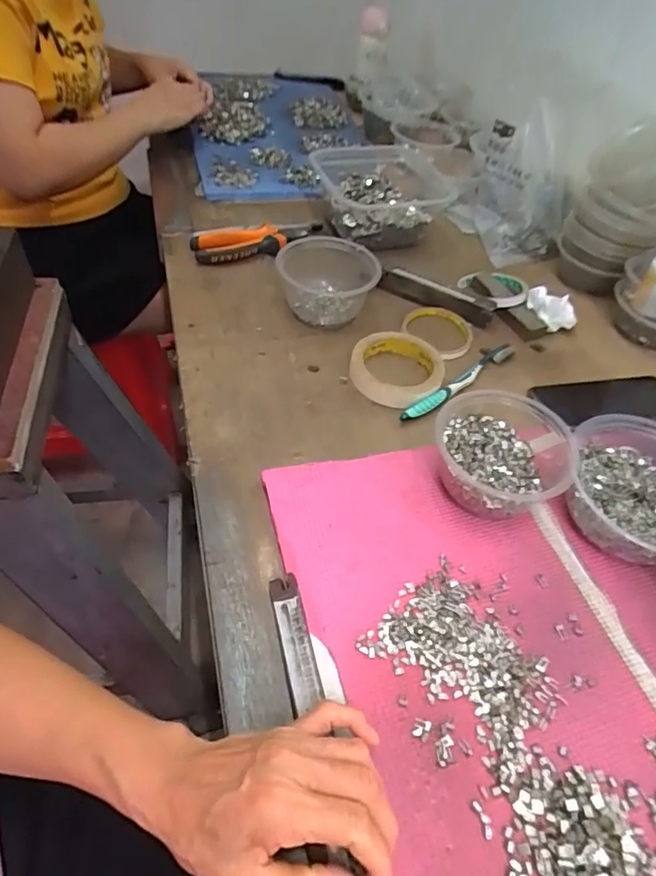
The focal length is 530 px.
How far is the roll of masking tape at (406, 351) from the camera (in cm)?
56.9
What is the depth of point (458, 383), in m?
0.56
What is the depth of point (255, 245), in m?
0.69
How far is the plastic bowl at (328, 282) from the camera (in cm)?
62.1
